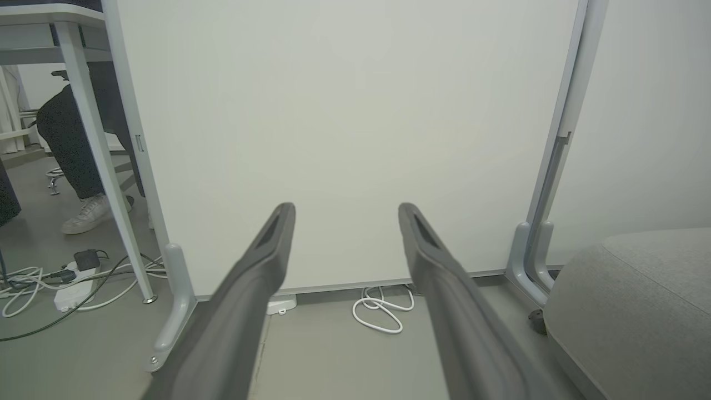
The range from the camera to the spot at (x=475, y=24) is 57.3 centimeters.
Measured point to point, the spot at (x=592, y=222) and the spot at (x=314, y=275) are 86.6 centimeters apart.
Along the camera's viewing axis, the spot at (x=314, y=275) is 75.6 centimeters out.
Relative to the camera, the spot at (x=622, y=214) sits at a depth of 82.7 centimeters.
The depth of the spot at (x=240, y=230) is 67.6 centimeters.
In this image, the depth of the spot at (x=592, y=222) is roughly 82.4 centimeters.
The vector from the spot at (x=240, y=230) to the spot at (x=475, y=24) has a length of 71.8 centimeters.
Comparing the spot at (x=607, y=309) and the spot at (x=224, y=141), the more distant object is the spot at (x=224, y=141).
